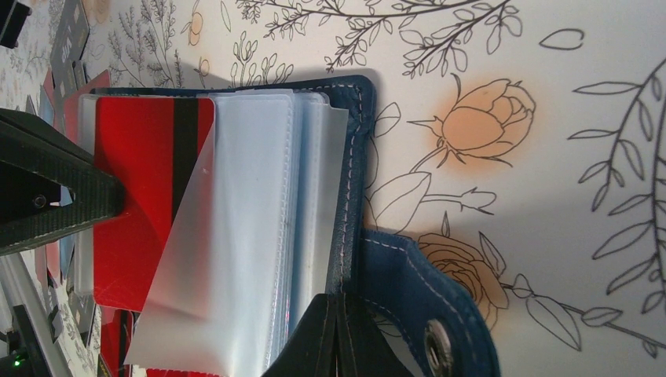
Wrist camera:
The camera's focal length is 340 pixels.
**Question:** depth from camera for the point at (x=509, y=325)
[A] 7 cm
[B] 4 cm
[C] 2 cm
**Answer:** [A] 7 cm

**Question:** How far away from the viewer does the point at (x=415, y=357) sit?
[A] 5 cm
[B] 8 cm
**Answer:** [B] 8 cm

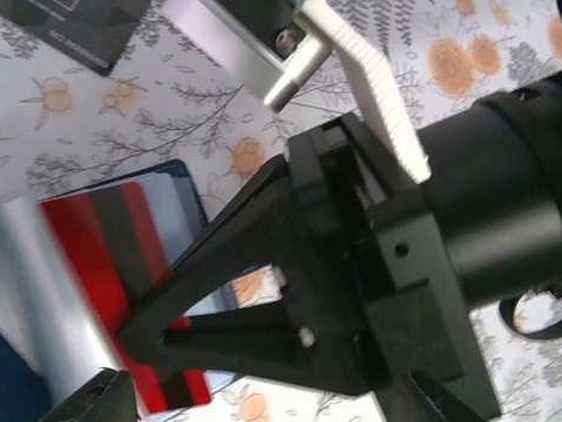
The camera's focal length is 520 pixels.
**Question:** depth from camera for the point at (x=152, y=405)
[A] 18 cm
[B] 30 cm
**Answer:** [A] 18 cm

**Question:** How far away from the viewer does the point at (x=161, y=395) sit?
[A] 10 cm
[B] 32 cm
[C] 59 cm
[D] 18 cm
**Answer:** [D] 18 cm

